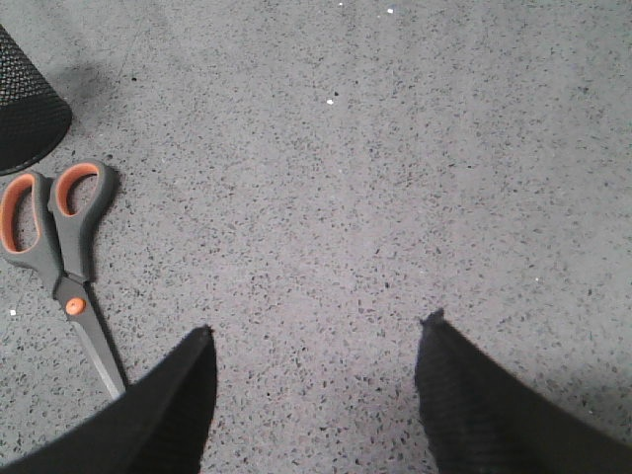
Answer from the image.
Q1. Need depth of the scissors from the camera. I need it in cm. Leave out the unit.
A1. 29.0

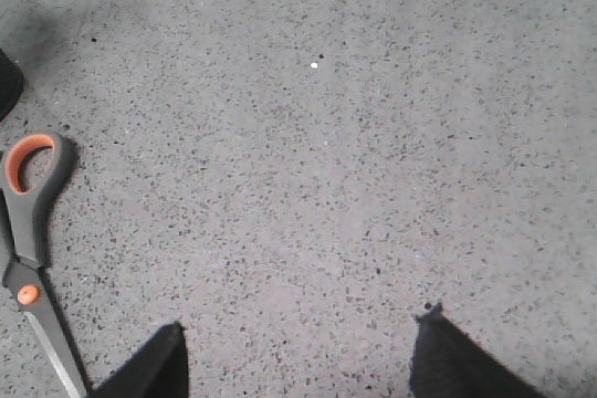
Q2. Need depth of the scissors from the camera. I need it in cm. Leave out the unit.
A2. 29.0

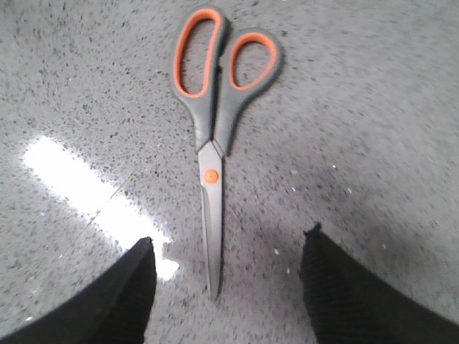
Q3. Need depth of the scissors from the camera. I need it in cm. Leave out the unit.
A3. 24.0

